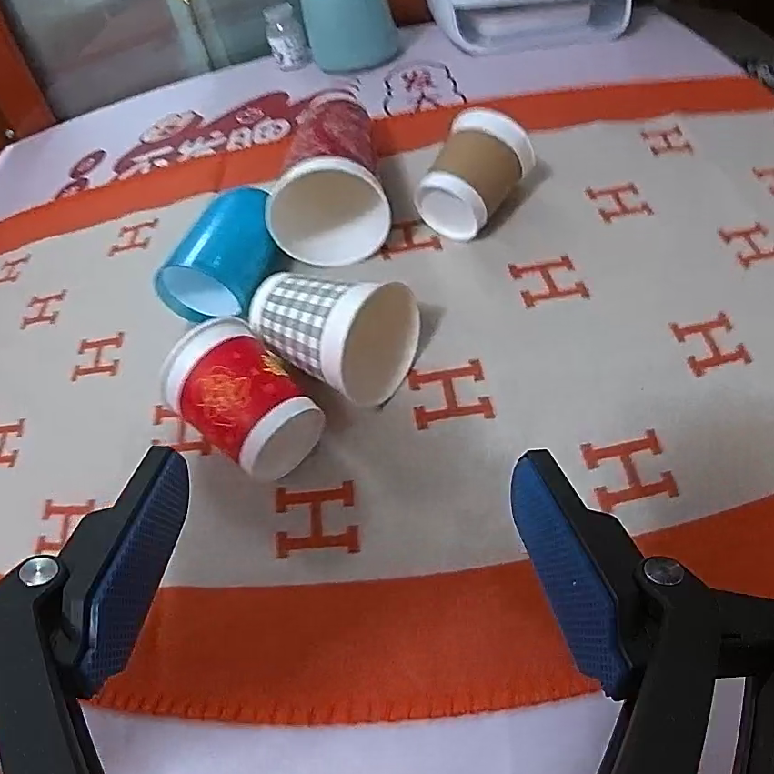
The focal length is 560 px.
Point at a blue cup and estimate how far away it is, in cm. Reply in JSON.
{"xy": [216, 251], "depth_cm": 39.7}
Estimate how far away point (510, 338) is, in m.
0.359
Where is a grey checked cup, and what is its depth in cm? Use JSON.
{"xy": [335, 328], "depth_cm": 30.7}
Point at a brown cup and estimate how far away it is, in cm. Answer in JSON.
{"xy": [476, 174], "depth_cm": 39.7}
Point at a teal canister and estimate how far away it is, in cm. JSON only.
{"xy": [348, 19], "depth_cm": 63.3}
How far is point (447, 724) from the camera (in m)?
0.215
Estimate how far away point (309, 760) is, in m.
0.214
